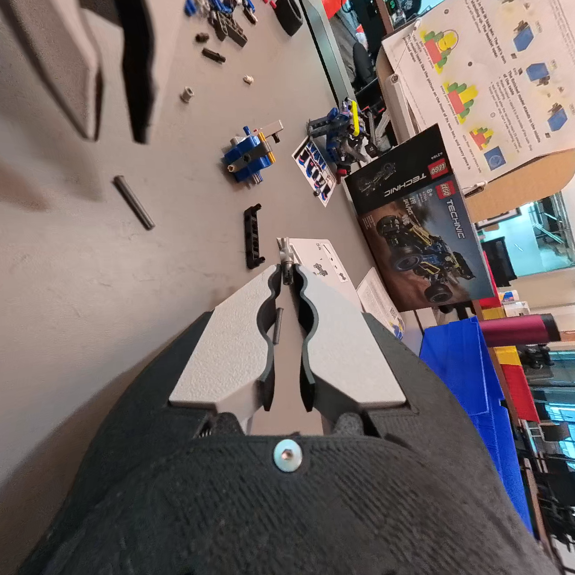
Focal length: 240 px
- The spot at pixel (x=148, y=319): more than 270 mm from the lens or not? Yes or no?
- No
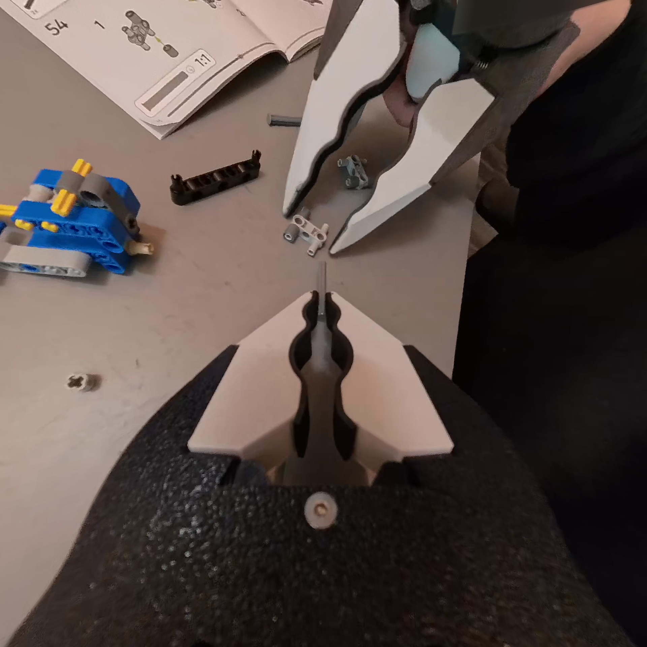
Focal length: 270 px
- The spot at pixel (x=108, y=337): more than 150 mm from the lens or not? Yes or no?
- No
